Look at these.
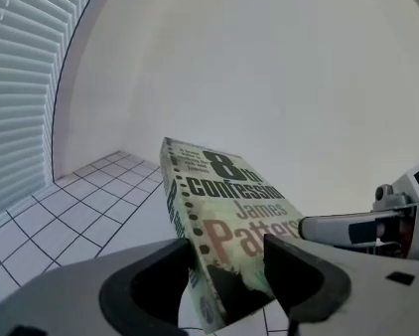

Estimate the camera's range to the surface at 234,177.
0.150 m
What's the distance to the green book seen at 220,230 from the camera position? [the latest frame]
0.101 m
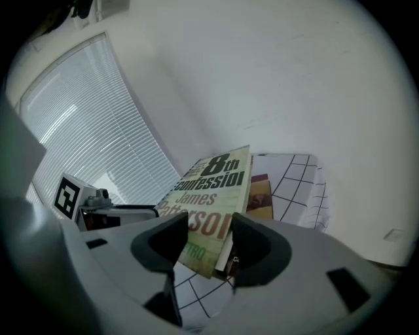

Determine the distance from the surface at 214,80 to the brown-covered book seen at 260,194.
0.450 m
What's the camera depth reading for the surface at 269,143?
0.346 m
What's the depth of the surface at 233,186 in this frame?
0.118 m
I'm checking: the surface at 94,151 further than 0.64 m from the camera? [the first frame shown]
no
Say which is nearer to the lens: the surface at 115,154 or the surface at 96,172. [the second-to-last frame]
the surface at 96,172
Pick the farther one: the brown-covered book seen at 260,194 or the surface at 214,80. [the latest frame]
the surface at 214,80
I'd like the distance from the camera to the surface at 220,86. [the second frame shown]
0.338 m
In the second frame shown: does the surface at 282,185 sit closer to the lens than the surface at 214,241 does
no
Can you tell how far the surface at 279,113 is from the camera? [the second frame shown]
0.252 m
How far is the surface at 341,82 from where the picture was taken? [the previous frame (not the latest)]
0.412 m
